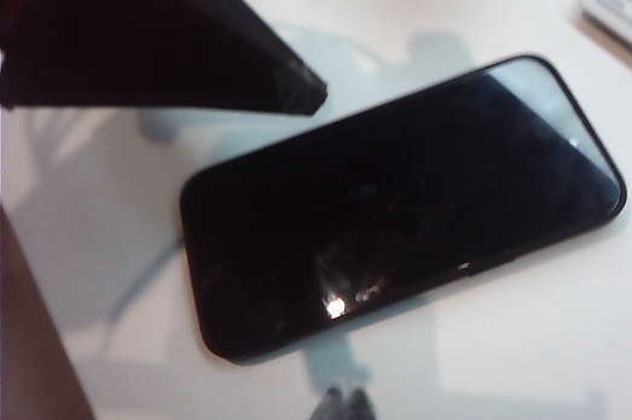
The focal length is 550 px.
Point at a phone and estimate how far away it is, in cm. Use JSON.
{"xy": [390, 202], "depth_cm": 21.1}
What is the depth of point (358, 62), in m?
0.254
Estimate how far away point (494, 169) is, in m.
0.210
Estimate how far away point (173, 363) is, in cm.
20.5
